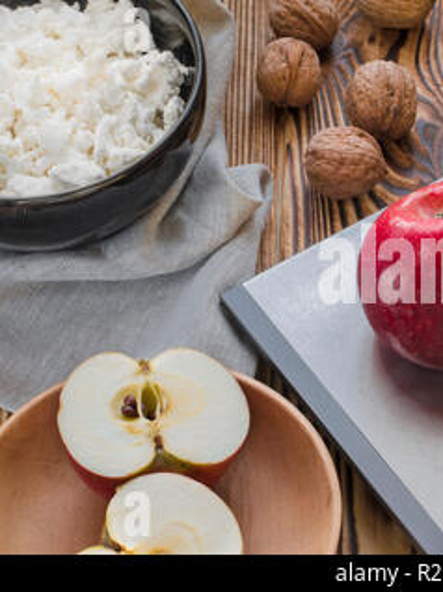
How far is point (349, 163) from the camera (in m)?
0.94
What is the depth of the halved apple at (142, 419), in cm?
83.1
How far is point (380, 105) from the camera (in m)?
0.96
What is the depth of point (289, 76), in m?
0.97
